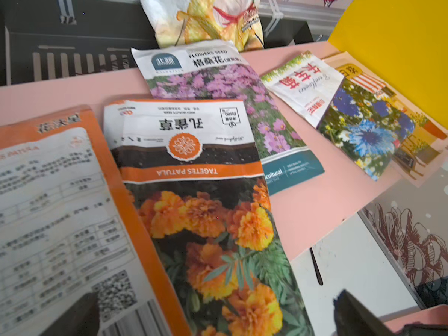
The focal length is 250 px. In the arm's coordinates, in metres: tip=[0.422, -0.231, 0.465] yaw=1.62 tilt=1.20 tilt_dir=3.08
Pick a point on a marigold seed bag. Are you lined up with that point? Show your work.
Marigold seed bag: pixel (185, 155)
Where the gripper would land if lowered vertically: (198, 321)
Offset right in the image ≈ -0.014 m
Offset up in the image ≈ 0.093 m
Image right, in the arm's axes = (cos(yaw), sin(yaw)) = (cos(1.62), sin(1.62)) = (-0.049, 0.999)
Image up, in the arm's axes = (-sin(yaw), cos(yaw)) = (-0.999, -0.049)
Move = offset right · image right + offset up · image up = -0.014 · (-0.049, 0.999) + 0.093 · (-0.999, -0.049) = (-0.092, -0.019) m
Goal = tip + move = (0.422, -0.231) + (-0.092, -0.019) = (0.330, -0.250) m
Length of the move = √((-0.092)² + (-0.019)²) = 0.094 m
Lined up (within 0.02 m)? 0.094 ≥ 0.02, so no
